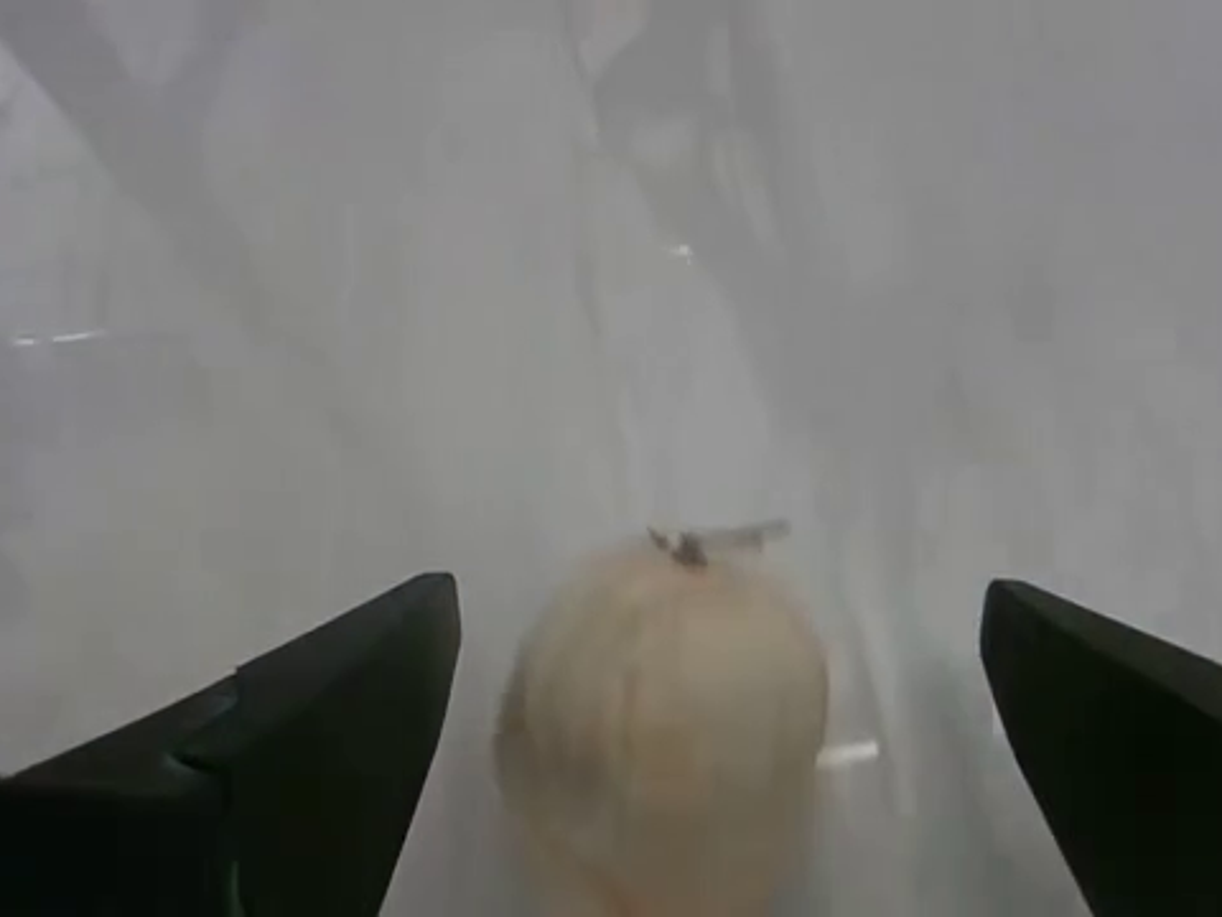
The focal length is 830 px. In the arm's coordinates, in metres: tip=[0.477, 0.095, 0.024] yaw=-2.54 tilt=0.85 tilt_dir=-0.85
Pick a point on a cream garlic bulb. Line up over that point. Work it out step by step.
Cream garlic bulb: at (658, 714)
Going straight down, the gripper lands at: (731, 604)
Error right in the image ≈ -0.008 m
Error up in the image ≈ -0.017 m
Image right, in the arm's axes = (cos(yaw), sin(yaw)) = (cos(-2.54), sin(-2.54)) = (-0.824, -0.566)
Image up, in the arm's axes = (-sin(yaw), cos(yaw)) = (0.566, -0.824)
Move = error right × image right + error up × image up = -0.008 × (-0.824, -0.566) + (-0.017) × (0.566, -0.824) = (-0.003, 0.019) m
New position = tip + move = (0.477, 0.095) + (-0.003, 0.019) = (0.474, 0.114) m
Length of the move = √((-0.003)² + 0.019²) = 0.019 m
Lined up before moving (within 0.02 m)? 0.019 < 0.02, so yes
